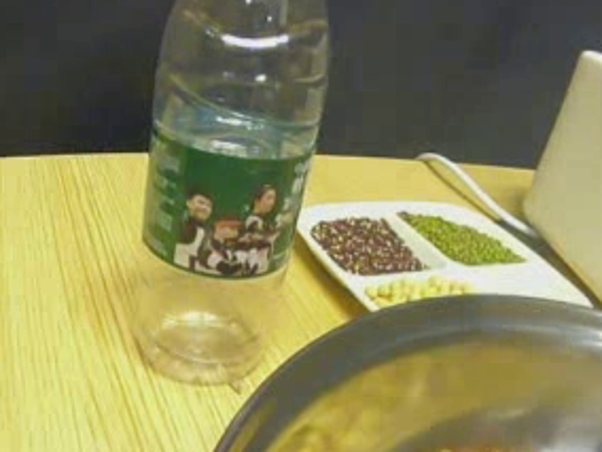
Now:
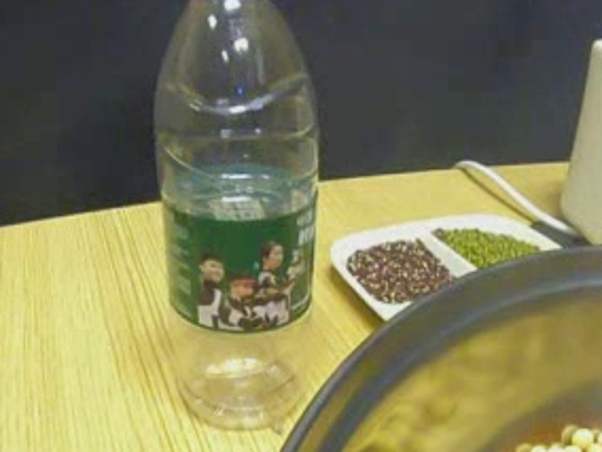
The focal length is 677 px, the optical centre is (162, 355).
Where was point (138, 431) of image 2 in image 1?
[87, 375]
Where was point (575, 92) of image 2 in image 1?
[551, 101]
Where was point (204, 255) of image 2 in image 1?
[192, 191]
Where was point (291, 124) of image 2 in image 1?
[300, 70]
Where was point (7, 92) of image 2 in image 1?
out of view
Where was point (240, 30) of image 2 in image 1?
out of view
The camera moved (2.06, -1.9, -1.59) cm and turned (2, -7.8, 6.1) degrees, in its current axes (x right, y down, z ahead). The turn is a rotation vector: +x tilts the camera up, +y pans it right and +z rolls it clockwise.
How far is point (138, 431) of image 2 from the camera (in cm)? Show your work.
Match in image 1: (87, 375)
Lens distortion: too large to triangulate
Estimated depth ~ 31.8 cm
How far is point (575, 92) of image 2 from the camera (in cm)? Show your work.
Match in image 1: (551, 101)
Lens distortion: too large to triangulate
Estimated depth ~ 51.4 cm
